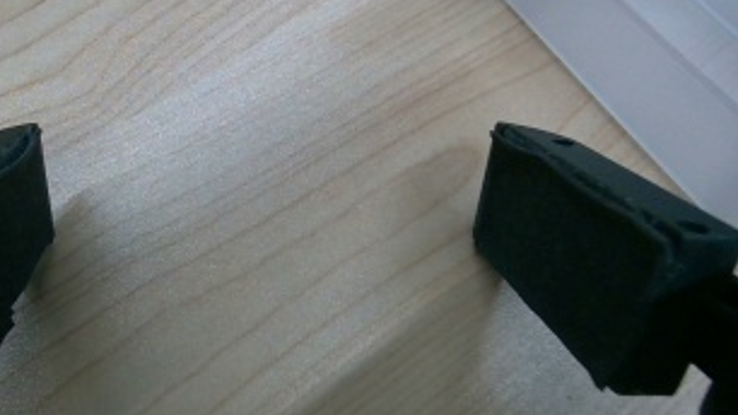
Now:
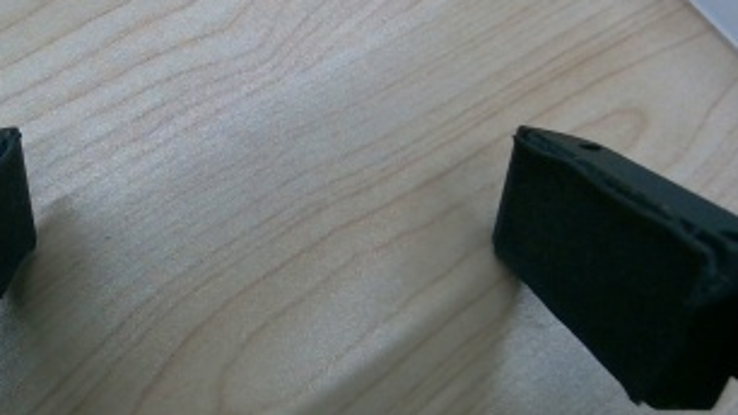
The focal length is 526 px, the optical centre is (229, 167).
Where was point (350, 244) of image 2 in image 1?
[158, 299]
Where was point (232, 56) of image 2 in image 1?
[61, 101]
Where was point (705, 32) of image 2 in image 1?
[547, 65]
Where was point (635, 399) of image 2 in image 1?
on the gripper
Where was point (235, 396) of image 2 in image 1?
out of view
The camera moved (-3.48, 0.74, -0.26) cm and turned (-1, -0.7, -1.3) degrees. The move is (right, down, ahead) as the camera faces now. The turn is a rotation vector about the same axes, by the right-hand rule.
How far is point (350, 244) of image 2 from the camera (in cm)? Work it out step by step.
Match in image 1: (158, 299)
Lens distortion: small
Corrected for the turn = (158, 299) rotated by (1, 0.7, 1.3) degrees = (162, 288)
Shift in x = 162 - 350 = -188 px
Pixels from centre = 162 - 229 = -67 px
Depth = (focal length * move right - pixels from centre * move ahead) / shift = (526 * (-3.48) - (-67) * (-0.26)) / (-188) = (-1830.48 - 17.42) / (-188) = -1847.9 / (-188) = 9.8 cm
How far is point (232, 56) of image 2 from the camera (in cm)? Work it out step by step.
Match in image 1: (61, 101)
Lens distortion: small
Corrected for the turn = (61, 101) rotated by (1, 0.7, 1.3) degrees = (69, 88)
Shift in x = 69 - 232 = -163 px
Pixels from centre = 69 - 229 = -160 px
Depth = (focal length * move right - pixels from centre * move ahead) / shift = (526 * (-3.48) - (-160) * (-0.26)) / (-163) = (-1830.48 - 41.6) / (-163) = -1872.08 / (-163) = 11.5 cm
